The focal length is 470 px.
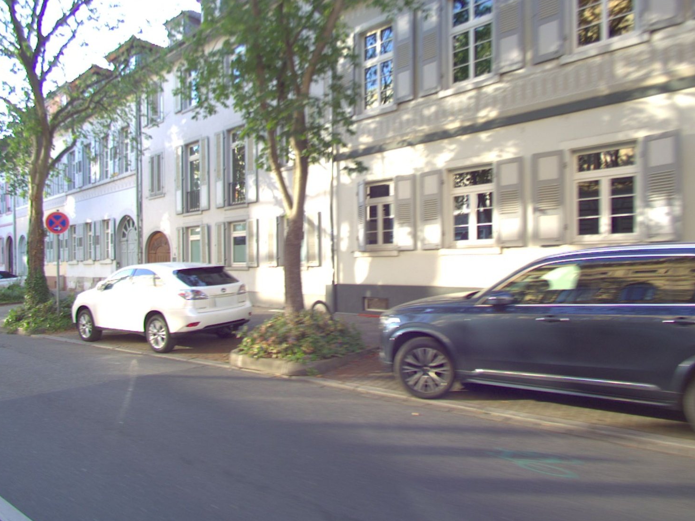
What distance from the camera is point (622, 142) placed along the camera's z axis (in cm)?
854

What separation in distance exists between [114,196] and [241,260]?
10114 millimetres

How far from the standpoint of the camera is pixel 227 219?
16155mm

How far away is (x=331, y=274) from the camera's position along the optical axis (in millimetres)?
12710

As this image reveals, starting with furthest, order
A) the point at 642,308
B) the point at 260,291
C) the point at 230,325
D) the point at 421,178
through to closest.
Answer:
the point at 260,291, the point at 421,178, the point at 230,325, the point at 642,308

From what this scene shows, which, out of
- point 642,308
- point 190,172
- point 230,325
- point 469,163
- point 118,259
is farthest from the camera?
point 118,259

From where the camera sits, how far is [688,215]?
7906 mm

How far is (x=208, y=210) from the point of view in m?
16.9

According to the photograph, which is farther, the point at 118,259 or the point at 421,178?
the point at 118,259

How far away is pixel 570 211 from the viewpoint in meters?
9.08

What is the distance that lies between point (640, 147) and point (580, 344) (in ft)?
17.8

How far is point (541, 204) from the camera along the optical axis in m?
9.33

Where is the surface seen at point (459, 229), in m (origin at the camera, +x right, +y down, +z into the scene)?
(2.53, -0.68, 10.79)

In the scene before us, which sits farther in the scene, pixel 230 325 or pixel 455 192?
pixel 455 192

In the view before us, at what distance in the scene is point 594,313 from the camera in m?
4.69

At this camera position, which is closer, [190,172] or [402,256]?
[402,256]

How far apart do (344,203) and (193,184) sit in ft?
27.5

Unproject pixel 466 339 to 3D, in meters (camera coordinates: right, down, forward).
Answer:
(1.34, 0.87, 5.40)

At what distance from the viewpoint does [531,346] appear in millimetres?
4961

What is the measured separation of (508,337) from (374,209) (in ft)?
24.9

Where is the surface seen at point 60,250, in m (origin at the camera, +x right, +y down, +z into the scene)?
(-16.76, -0.59, 26.81)

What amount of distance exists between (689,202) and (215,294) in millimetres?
8317

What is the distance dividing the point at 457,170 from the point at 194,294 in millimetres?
6193
